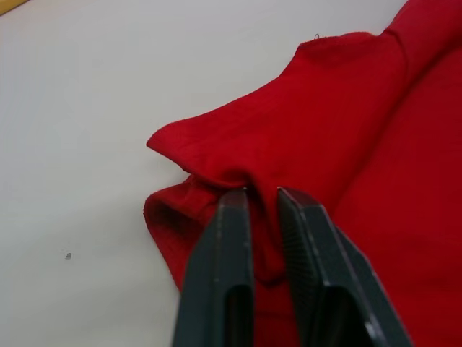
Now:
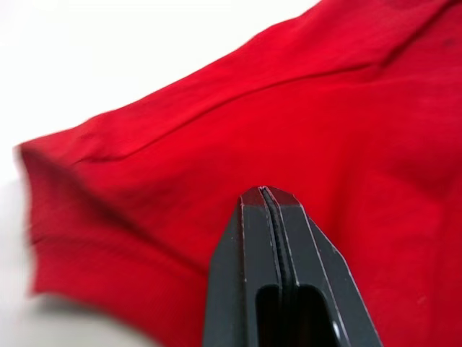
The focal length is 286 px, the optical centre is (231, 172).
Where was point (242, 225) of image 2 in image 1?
on the gripper
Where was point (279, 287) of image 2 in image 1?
on the gripper
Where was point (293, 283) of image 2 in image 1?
on the gripper
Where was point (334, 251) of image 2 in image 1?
on the gripper
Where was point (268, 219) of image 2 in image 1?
on the gripper
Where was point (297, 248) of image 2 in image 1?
on the gripper
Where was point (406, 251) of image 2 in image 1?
out of view
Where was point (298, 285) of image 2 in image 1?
on the gripper
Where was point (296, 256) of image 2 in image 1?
on the gripper
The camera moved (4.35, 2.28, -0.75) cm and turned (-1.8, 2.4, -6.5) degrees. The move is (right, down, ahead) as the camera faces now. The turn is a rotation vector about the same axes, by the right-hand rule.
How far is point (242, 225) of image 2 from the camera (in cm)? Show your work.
Match in image 1: it moves with the camera, so can't triangulate
Depth by eye ≈ 6.6 cm
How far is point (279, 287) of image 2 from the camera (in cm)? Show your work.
Match in image 1: it moves with the camera, so can't triangulate
Depth by eye ≈ 5.5 cm
